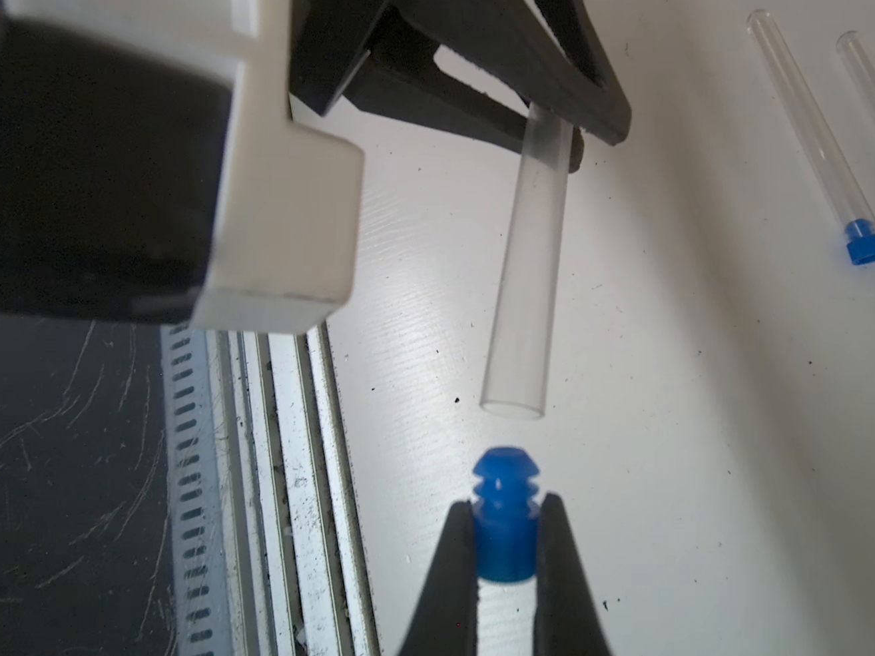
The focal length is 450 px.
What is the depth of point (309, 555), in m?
0.273
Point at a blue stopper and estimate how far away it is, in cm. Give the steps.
Position in the image: (506, 513)
Edges: (473, 514), (538, 514)
Apparent size = 538 - 473 = 65 px
True size: about 1.3 cm
Distance from the camera = focal length * true size / apparent size = 450 * 1.3 / 65 = 9.0 cm
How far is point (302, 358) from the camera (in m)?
0.307
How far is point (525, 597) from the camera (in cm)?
24.3
